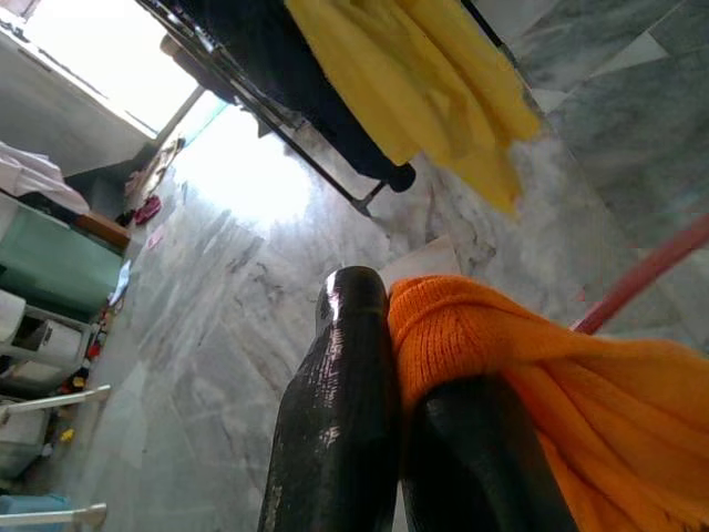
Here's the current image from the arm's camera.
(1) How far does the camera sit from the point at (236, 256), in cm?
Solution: 162.1cm.
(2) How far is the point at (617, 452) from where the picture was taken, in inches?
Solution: 3.8in.
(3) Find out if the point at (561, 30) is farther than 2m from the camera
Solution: Nope.
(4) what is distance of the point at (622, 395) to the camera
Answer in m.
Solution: 0.094m.
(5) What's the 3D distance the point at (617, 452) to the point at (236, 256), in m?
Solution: 1.602m.
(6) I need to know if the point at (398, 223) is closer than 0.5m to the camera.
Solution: Nope.
